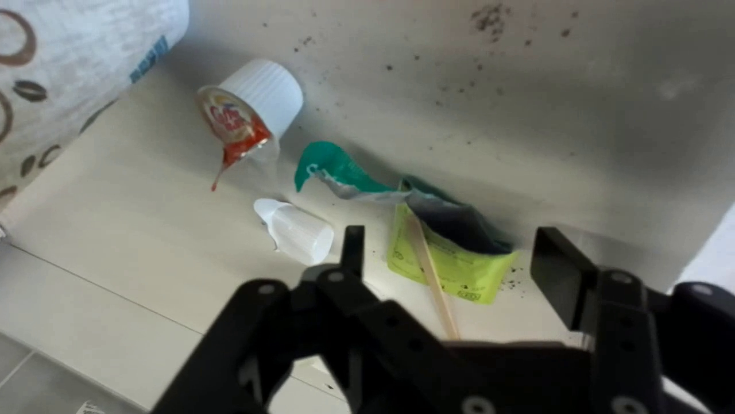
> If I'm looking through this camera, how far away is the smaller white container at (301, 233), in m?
0.221 metres.
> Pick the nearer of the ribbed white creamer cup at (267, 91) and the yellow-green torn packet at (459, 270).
The ribbed white creamer cup.
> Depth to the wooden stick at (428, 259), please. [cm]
19.4 centimetres.
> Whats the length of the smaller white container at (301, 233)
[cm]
4.5 centimetres.
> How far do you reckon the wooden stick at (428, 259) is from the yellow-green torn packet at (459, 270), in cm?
1.5 centimetres.
